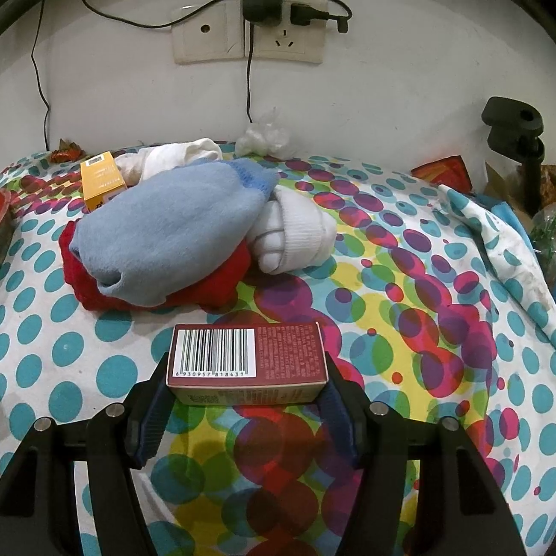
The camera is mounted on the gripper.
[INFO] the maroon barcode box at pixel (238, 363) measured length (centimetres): 6.0
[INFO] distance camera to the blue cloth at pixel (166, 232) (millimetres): 90
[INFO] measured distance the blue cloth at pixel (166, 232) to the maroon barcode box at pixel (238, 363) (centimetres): 5.5
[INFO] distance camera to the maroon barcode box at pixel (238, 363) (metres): 0.096
